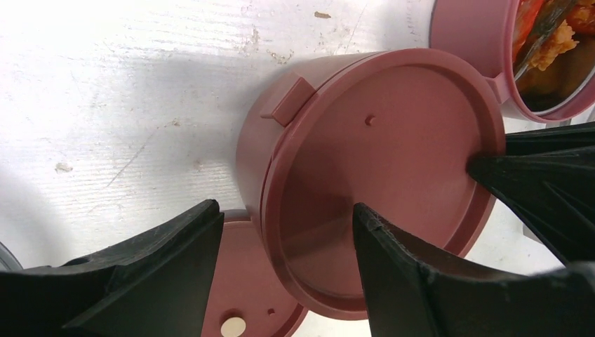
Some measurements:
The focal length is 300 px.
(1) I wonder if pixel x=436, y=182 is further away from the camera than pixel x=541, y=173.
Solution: yes
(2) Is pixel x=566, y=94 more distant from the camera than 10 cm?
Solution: yes
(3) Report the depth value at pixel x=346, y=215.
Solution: approximately 15.7 cm
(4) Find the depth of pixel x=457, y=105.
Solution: approximately 15.8 cm
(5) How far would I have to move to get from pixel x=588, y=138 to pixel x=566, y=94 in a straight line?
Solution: approximately 14.2 cm
